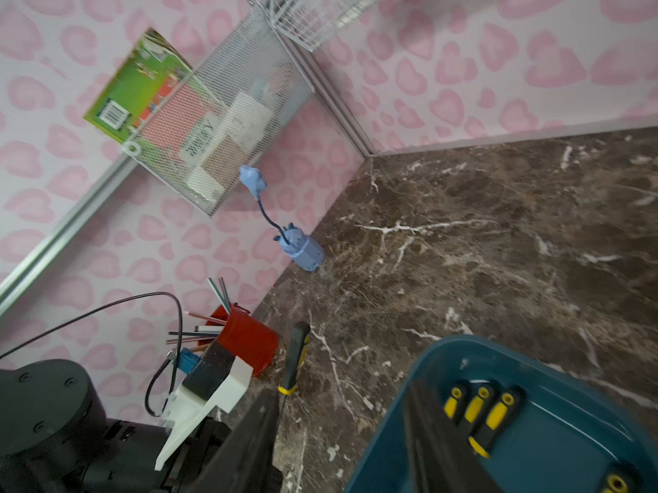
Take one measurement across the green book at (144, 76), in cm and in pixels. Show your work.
Actual size ≈ 18.8 cm
Edges: (97, 128), (172, 46)
Apparent size = √((172 − 97)² + (128 − 46)²) = 111 px
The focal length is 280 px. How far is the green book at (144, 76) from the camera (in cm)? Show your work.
Depth = focal length × actual size / apparent size = 280 × 18.8 / 111 = 47.4 cm
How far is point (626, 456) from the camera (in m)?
0.187
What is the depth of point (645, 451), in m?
0.158
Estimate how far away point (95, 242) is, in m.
0.563
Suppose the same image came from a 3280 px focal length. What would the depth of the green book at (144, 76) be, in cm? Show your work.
Depth = focal length × actual size / apparent size = 3280 × 18.8 / 111 = 555.5 cm
